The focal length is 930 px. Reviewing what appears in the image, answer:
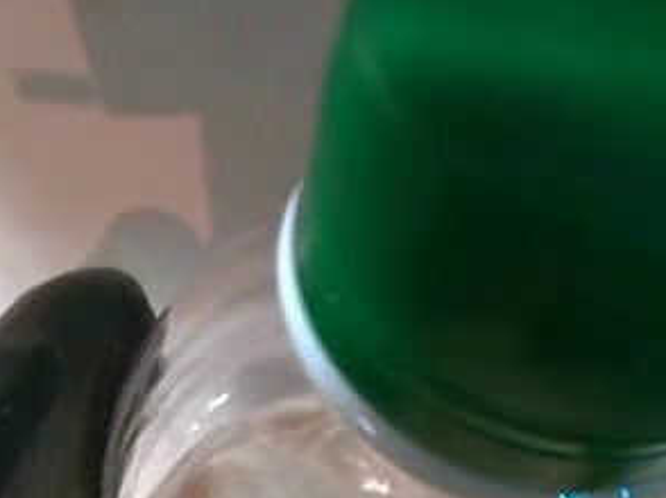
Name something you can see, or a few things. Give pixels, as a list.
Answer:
- green cap (605, 159)

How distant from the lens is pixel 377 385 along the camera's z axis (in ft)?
0.244

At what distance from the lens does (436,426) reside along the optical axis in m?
0.075

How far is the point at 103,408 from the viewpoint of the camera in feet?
0.270

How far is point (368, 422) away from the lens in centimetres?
7.9

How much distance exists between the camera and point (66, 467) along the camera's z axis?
0.247 ft

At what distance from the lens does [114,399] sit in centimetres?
8.6

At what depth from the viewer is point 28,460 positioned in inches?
2.71

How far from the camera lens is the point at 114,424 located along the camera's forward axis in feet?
0.292

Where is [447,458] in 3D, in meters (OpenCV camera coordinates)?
(0.010, 0.018, 0.077)
